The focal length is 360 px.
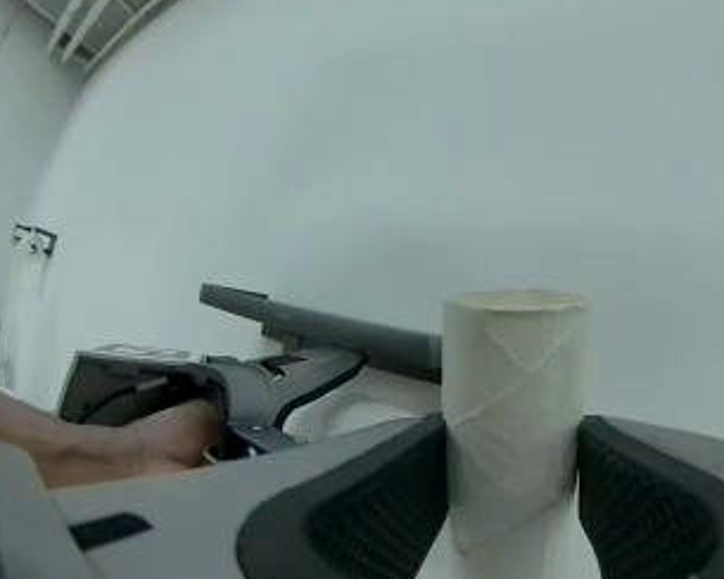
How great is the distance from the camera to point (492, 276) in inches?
12.18

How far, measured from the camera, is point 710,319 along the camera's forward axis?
0.187 metres

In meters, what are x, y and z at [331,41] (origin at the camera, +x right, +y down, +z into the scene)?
(-0.083, -0.425, 0.568)

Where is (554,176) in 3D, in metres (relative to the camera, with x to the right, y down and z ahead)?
(0.172, -0.104, 0.285)

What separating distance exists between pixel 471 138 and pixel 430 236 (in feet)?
0.381

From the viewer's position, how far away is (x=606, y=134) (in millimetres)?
258

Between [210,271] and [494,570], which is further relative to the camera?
[210,271]

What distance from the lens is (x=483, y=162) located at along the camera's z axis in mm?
335

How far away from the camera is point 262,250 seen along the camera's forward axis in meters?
0.528

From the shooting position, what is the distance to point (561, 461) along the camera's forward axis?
95 millimetres

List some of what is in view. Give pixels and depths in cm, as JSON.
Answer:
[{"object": "empty cardboard tube", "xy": [516, 414], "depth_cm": 9.5}]

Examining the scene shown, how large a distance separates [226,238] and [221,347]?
169 mm

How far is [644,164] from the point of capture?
0.232m

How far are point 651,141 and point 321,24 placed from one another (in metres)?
0.639

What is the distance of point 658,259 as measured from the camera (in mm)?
218

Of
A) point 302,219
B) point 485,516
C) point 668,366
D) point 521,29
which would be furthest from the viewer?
point 302,219

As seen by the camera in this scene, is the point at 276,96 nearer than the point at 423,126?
No

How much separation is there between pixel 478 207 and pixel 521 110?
0.119m
